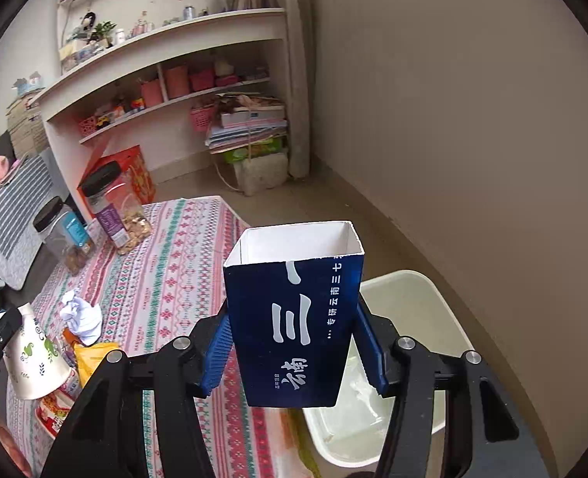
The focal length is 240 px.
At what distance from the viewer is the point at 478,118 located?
11.91 inches

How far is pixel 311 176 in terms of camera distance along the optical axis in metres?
1.032

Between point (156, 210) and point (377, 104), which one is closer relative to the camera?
point (156, 210)

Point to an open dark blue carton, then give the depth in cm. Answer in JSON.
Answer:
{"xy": [295, 326], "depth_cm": 9.6}

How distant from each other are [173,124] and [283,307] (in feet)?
4.198

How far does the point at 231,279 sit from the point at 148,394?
270 mm

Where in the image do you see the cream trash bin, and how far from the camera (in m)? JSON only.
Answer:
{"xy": [424, 295], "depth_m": 0.312}

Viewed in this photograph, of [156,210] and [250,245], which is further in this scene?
[156,210]

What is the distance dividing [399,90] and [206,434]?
0.740 metres

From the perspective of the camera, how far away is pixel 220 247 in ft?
1.329

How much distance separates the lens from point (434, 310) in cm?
29.1

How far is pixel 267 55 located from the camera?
2.726 feet

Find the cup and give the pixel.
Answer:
(34, 357)

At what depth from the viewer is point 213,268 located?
0.360m

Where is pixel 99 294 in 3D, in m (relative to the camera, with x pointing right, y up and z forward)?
(-0.366, -0.104, 0.329)

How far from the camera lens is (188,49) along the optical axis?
21.58 inches

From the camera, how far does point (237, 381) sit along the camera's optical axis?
232 mm

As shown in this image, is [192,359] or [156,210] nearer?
[192,359]

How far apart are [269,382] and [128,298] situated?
0.347 meters

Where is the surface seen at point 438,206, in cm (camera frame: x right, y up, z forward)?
(34.0, 7.6, 48.6)
